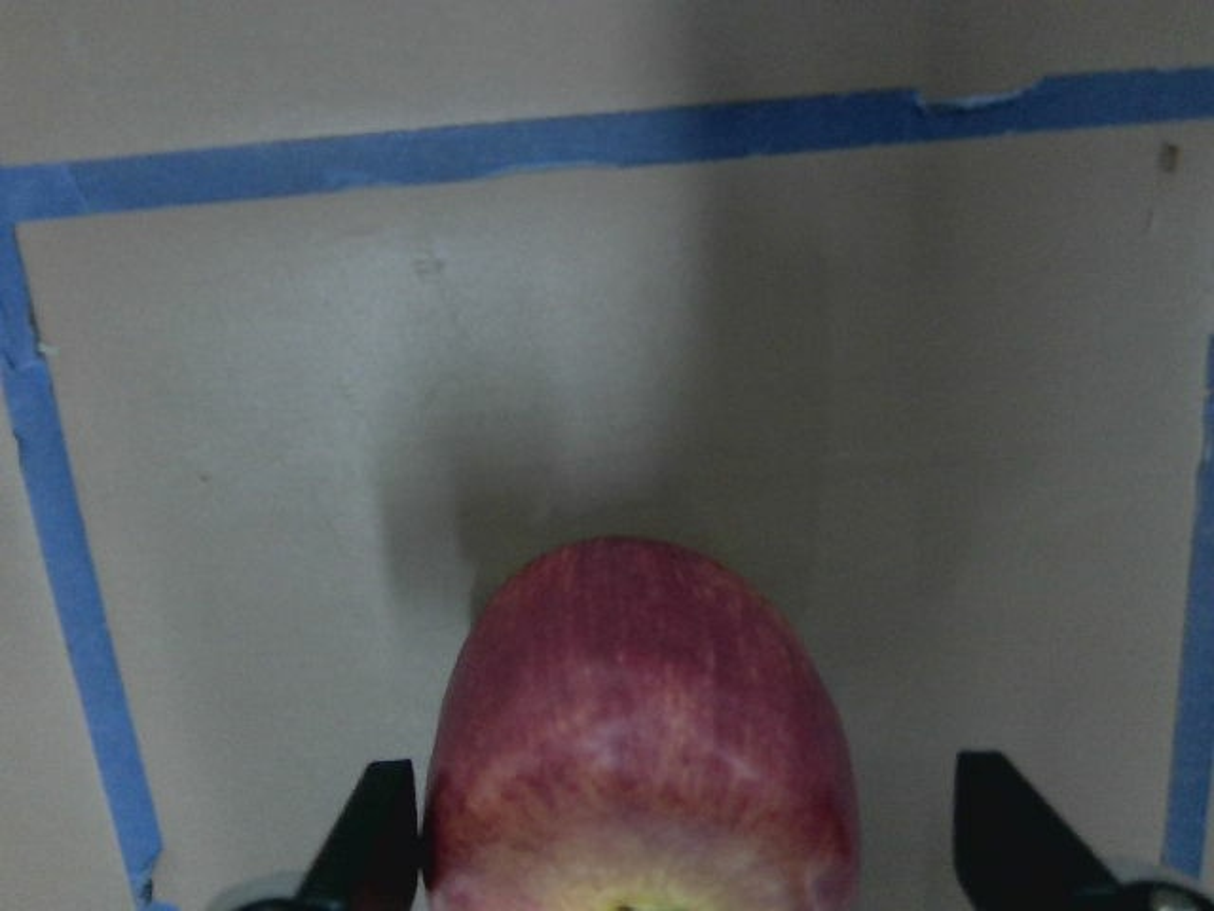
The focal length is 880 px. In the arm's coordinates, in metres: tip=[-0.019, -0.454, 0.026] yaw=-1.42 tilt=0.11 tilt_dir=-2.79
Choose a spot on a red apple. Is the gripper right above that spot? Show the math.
Red apple: at (638, 731)
Spot straight below the gripper: (680, 774)
Gap right in the image: about -0.009 m
Gap up in the image: about 0.023 m
Image right, in the arm's axes = (cos(yaw), sin(yaw)) = (cos(-1.42), sin(-1.42)) = (0.150, -0.989)
Image up, in the arm's axes = (-sin(yaw), cos(yaw)) = (0.989, 0.150)
Move = gap right * image right + gap up * image up = -0.009 * (0.150, -0.989) + 0.023 * (0.989, 0.150) = (0.021, 0.012) m
New position = tip + move = (-0.019, -0.454) + (0.021, 0.012) = (0.002, -0.442) m
Length of the move = sqrt(0.021^2 + 0.012^2) = 0.024 m
Lined up (within 0.02 m)? 0.024 >= 0.02, so no
